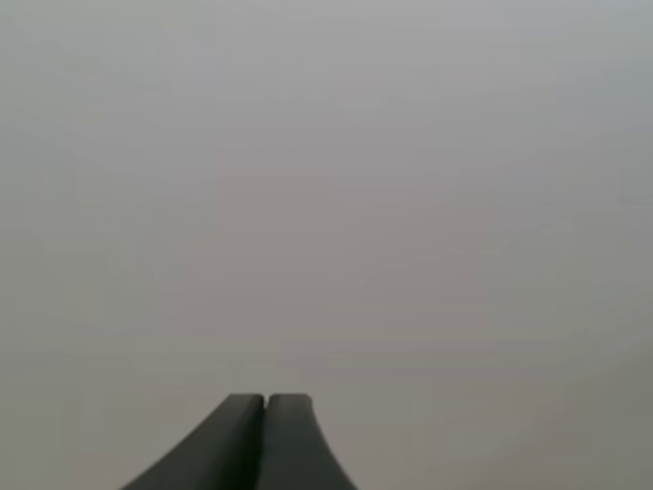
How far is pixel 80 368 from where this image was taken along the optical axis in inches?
18.61

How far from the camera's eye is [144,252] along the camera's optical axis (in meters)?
0.455

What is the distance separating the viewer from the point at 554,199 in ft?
1.391

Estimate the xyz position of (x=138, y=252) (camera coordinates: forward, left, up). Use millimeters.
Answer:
(455, 123, -5)

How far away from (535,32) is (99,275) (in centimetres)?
31.5

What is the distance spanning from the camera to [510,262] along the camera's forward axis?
434 mm

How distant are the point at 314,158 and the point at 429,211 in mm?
79

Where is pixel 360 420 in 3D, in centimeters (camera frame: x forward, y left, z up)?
(46.2, -2.3, -11.8)

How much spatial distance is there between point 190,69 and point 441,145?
16.2 cm

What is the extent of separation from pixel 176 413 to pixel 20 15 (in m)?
0.276

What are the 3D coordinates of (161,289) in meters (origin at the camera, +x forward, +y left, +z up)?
(0.458, 0.109, -0.029)

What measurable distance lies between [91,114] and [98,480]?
256 millimetres

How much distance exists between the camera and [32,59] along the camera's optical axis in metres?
0.434

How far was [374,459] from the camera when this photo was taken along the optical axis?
46.6 cm

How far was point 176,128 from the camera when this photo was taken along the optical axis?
0.435 meters

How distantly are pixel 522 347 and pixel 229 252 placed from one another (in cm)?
20.1

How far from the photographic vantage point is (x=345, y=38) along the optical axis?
41.5 centimetres

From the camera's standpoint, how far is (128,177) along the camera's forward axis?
1.459 feet
